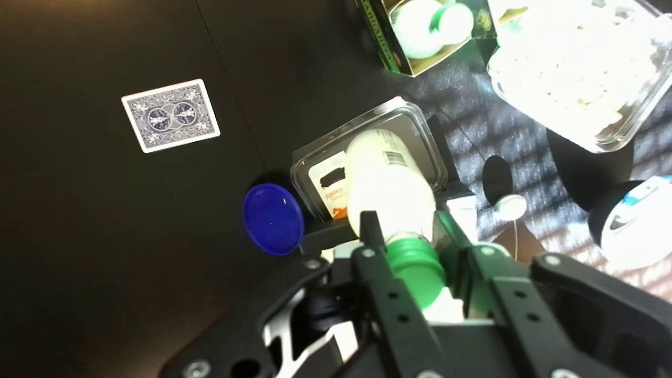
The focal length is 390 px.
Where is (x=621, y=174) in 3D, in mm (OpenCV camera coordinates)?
(373, -23, 509)

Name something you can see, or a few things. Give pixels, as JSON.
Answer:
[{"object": "bottle", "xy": [386, 178]}, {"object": "case", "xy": [379, 37]}]

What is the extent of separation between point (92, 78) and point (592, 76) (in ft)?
1.749

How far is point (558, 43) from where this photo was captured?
40.8 cm

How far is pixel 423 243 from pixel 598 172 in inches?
18.46

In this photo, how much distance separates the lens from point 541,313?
0.090m

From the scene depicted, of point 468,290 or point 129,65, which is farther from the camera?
point 129,65

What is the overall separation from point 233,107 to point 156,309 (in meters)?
0.292

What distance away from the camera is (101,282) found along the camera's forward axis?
0.491 metres

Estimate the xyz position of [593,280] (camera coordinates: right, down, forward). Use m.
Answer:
(0.072, 0.025, 0.110)

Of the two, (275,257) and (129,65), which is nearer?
(129,65)

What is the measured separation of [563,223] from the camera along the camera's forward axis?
52.7cm

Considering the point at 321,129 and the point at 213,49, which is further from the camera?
the point at 321,129

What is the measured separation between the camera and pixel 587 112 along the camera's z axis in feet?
1.389

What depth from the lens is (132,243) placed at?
0.476 metres

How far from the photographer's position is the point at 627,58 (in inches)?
16.00

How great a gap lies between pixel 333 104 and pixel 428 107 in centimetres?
11.3

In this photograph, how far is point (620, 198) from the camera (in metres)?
0.467
